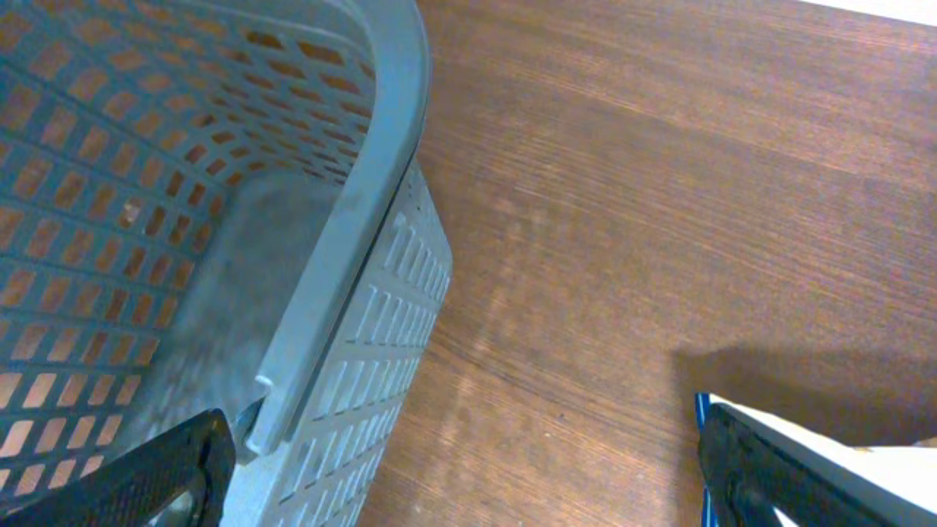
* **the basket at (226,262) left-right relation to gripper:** left
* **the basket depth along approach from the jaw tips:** 32.4 cm
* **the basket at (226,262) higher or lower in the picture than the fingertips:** higher
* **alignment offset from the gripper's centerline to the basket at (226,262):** left by 22.7 cm; down by 12.0 cm
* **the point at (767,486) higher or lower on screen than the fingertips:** lower
